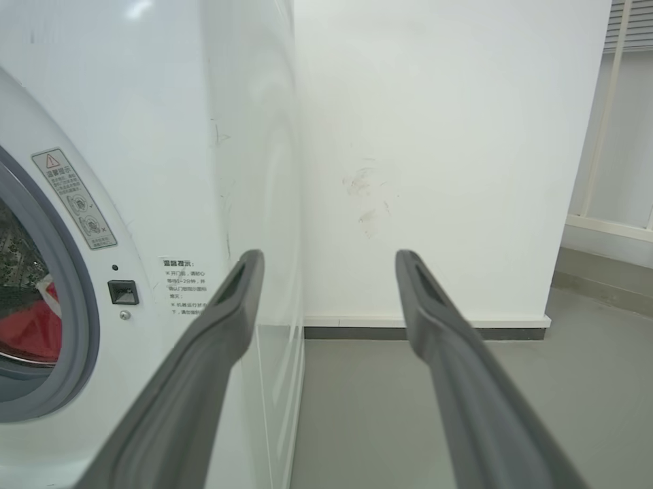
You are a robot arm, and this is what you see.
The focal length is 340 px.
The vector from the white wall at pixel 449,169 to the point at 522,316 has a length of 47.5 centimeters.
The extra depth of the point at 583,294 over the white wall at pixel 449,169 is 38.6 centimeters.
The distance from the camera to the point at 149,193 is 22.9 centimeters.
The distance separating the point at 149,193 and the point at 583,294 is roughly 145.3 centimeters.
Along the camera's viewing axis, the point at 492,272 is 89.5 centimeters out.
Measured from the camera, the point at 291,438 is 61.2 centimeters away.
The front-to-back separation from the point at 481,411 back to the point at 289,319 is 51.8 centimeters.
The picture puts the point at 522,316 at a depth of 93.5 centimeters.
